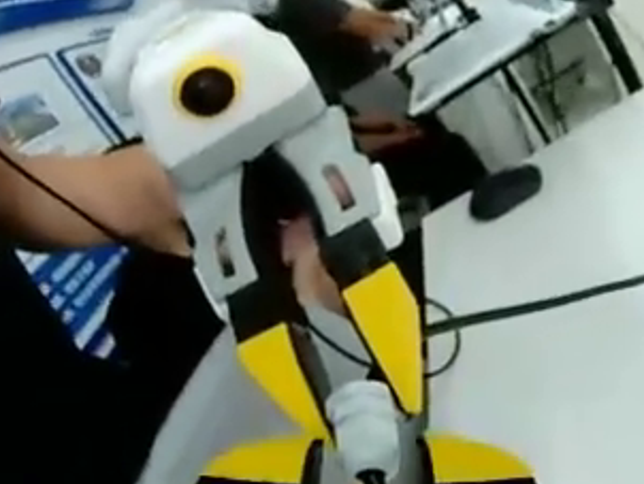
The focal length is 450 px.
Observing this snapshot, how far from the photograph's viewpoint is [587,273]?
33.7 centimetres

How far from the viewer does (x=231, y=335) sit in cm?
34.4

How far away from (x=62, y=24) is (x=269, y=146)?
2.028 m

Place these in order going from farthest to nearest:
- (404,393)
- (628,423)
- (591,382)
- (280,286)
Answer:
(591,382)
(628,423)
(280,286)
(404,393)

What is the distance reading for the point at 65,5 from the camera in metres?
1.632

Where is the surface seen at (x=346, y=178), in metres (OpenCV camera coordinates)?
(0.009, -0.025, 0.173)

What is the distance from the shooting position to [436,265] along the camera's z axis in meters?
0.513

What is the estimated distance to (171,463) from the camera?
0.267 m

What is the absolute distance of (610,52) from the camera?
0.569 metres

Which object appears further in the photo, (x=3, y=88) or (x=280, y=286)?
(x=3, y=88)

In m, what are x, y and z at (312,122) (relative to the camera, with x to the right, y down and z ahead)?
(-0.004, -0.049, 0.181)

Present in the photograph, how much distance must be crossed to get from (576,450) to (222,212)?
0.815 ft

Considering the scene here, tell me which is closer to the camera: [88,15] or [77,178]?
[77,178]

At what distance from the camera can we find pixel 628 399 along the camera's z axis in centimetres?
22.7

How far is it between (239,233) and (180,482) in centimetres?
19.5

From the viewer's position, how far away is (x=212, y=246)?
17.7 cm

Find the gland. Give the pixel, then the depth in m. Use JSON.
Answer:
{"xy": [367, 427], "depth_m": 0.111}

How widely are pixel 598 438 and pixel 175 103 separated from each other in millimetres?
291
